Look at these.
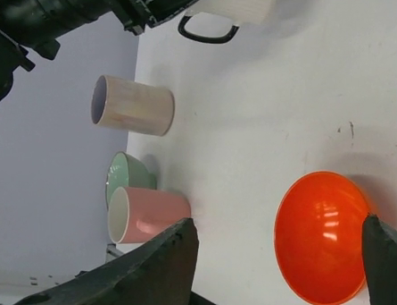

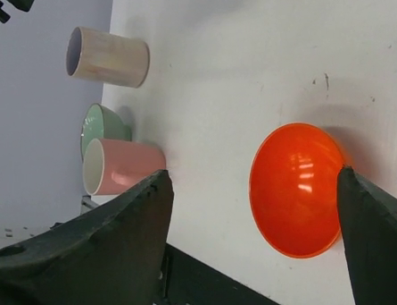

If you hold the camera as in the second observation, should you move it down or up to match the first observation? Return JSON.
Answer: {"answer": "up"}
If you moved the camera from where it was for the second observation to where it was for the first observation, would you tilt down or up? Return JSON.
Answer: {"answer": "up"}
